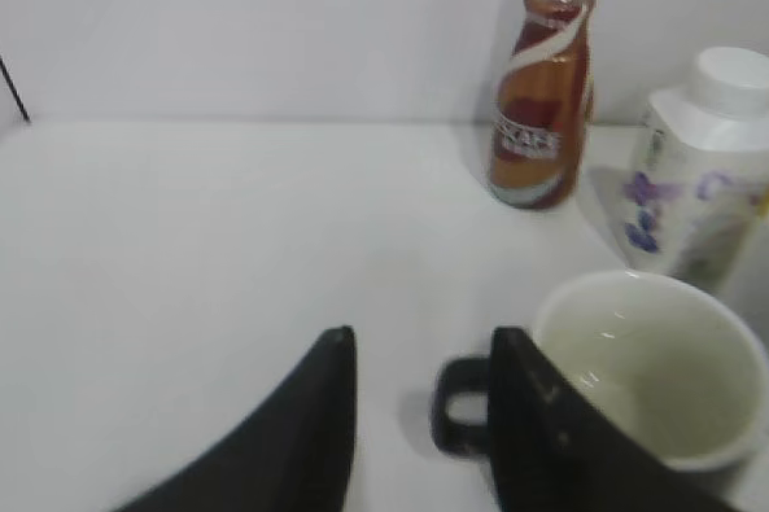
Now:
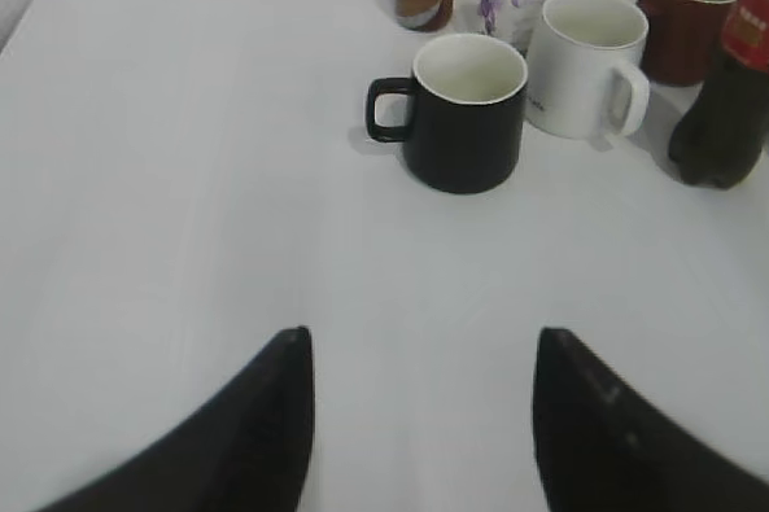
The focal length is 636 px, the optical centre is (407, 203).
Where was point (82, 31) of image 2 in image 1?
[41, 193]
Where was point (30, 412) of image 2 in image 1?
out of view
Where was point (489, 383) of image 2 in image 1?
out of view
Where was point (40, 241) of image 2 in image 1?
out of view
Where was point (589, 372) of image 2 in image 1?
on the gripper
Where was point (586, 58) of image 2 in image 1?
out of view
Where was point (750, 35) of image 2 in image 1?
out of view
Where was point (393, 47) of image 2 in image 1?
[485, 236]
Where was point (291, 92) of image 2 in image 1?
[317, 316]
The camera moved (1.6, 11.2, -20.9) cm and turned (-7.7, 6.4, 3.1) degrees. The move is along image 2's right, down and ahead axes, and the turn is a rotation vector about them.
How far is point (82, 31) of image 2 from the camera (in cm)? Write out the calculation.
Match in image 1: (41, 193)
Lens distortion: small
With the camera's turn undone = (41, 193) rotated by (7.7, -6.4, -3.1) degrees = (-67, 126)
Shift in x = -67 - 82 = -149 px
Pixels from centre = -67 - 407 = -474 px
Depth = (focal length * move right - pixels from centre * move ahead) / shift = (636 * 1.6 - (-474) * (-20.9)) / (-149) = (1017.6 - 9906.6) / (-149) = -8889 / (-149) = 59.7 cm
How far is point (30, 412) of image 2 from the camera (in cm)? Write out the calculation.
Match in image 1: out of view, so can't triangulate
Estimated depth ≈ 34.7 cm
